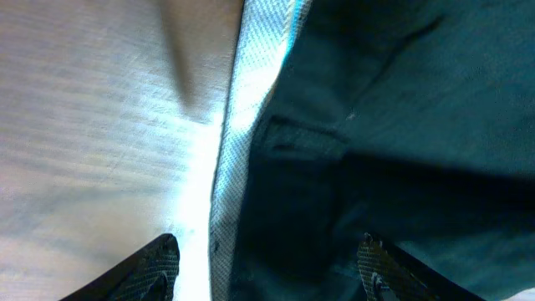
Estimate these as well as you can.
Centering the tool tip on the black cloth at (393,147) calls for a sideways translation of 7.0 centimeters to the right.
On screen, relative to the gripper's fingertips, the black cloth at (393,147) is higher.
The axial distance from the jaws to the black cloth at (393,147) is 6.7 centimeters.
